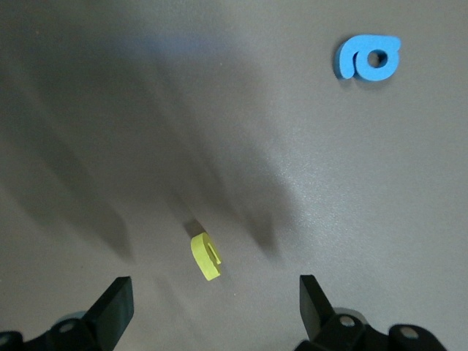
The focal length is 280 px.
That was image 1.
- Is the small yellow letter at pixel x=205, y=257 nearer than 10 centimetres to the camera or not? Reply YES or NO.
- NO
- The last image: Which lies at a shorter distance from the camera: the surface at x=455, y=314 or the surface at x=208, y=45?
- The surface at x=208, y=45
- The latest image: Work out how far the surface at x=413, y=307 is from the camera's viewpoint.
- Around 19.4 centimetres
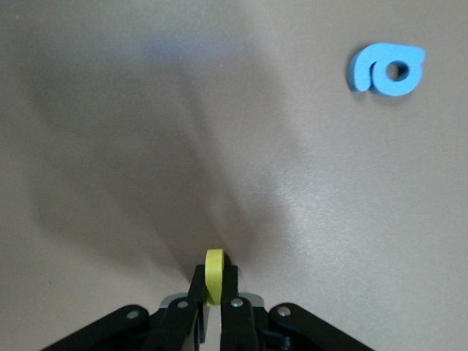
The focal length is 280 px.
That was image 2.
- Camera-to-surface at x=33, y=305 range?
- Around 16.1 centimetres
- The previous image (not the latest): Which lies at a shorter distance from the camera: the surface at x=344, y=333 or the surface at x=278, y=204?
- The surface at x=344, y=333
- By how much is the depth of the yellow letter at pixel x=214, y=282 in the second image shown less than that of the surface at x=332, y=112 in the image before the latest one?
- 2.6 centimetres
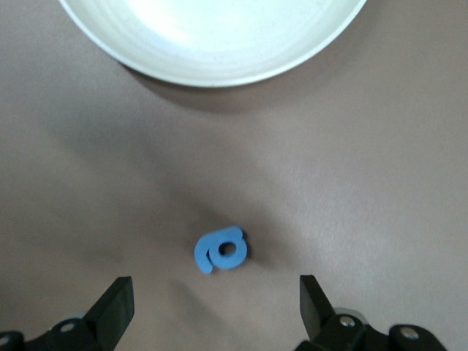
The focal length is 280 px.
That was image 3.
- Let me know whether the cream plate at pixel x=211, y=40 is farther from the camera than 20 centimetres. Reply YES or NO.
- NO
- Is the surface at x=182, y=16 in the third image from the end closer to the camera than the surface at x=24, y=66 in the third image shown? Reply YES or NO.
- YES
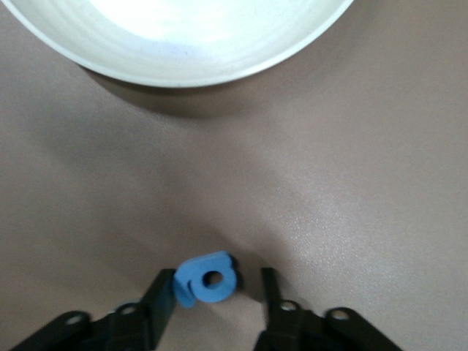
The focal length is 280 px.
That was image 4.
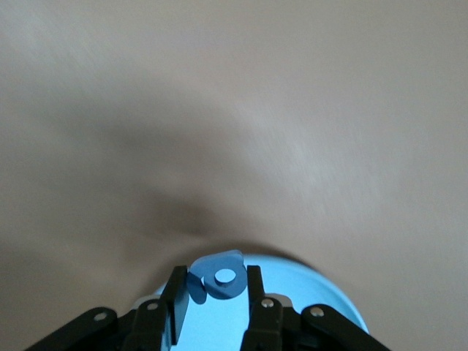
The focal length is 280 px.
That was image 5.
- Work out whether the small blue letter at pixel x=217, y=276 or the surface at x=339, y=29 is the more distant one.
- The surface at x=339, y=29
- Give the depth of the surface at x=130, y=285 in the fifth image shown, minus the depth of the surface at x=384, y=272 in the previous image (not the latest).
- 7.9 centimetres
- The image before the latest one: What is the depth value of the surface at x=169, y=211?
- Around 15.4 centimetres
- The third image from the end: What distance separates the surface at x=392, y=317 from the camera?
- Around 18.6 centimetres
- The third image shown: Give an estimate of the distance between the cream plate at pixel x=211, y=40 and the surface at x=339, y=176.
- Around 11.8 centimetres
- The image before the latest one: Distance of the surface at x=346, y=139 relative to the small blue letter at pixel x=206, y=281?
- Around 10.8 centimetres
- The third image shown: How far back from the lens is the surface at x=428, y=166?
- Around 18.4 centimetres
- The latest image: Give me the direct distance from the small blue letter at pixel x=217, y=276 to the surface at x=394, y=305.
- Around 17.9 centimetres
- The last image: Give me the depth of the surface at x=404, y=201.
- Around 22.9 centimetres
